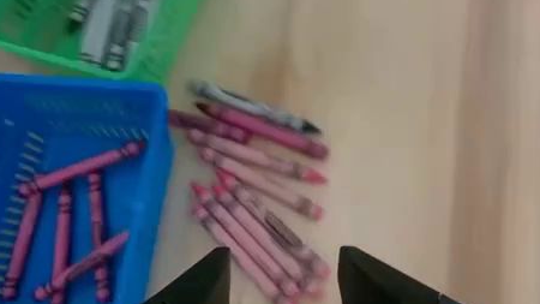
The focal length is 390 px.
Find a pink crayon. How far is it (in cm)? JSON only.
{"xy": [243, 153], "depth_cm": 24.0}
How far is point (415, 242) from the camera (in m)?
0.22
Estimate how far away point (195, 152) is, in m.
0.25
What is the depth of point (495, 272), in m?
0.21
